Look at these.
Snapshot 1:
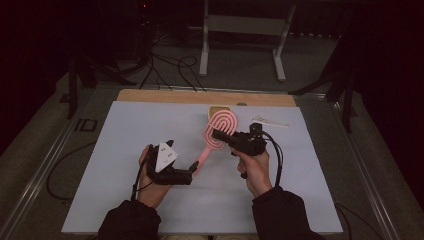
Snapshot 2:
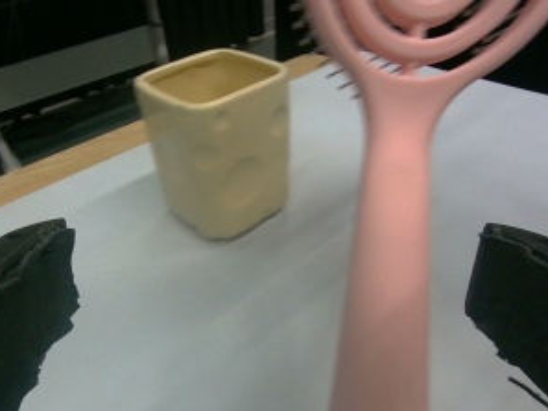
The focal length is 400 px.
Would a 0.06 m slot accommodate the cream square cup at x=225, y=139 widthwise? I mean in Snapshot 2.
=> no
